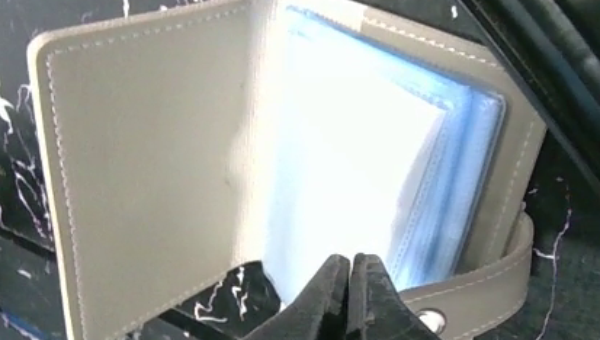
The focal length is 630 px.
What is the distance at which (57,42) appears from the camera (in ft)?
0.508

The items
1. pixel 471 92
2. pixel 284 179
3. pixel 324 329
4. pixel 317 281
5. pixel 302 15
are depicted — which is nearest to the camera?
pixel 324 329

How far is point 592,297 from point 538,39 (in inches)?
3.54

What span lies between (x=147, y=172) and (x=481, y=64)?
98 millimetres

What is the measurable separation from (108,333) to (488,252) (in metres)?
0.117

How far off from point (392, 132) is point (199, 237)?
7.6cm

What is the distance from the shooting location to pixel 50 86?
0.158 m

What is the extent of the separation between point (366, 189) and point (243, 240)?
60mm

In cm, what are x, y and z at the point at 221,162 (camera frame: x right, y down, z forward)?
(-2.4, -0.2, 20.6)

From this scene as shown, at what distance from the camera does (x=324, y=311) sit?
0.102 metres

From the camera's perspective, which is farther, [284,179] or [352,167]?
[284,179]

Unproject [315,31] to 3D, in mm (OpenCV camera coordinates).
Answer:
(5, -40, 185)

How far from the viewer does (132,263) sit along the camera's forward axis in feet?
0.638

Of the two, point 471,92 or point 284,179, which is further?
point 284,179

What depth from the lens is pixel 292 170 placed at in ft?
0.677

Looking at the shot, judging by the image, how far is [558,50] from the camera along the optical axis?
0.114 metres

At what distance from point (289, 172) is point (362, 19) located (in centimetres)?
5.6

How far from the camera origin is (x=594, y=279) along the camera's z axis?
0.167 m

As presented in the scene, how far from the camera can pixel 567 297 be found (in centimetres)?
17.5

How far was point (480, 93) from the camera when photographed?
0.155 meters

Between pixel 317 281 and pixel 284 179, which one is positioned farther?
pixel 284 179

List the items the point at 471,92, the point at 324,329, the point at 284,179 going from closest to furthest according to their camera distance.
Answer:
the point at 324,329
the point at 471,92
the point at 284,179

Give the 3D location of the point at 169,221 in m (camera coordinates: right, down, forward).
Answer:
(-0.039, 0.016, 0.199)
